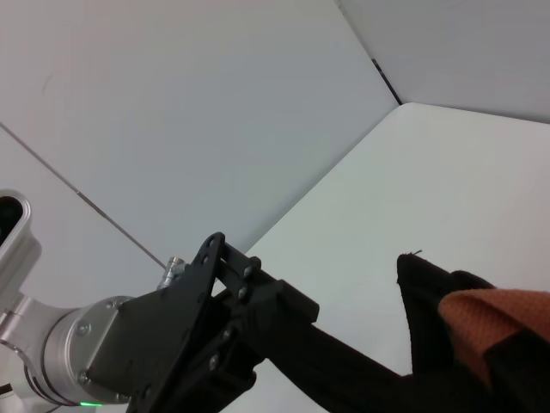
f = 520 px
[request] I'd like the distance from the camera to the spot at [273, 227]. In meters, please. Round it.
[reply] 0.72 m.
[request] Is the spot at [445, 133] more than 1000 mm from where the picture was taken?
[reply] No.
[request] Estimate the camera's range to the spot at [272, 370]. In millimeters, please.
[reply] 523 mm.
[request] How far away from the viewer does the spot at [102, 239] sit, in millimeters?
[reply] 650 mm.
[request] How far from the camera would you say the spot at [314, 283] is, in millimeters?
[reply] 577 mm.
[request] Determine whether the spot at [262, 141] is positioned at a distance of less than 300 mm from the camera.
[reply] No.
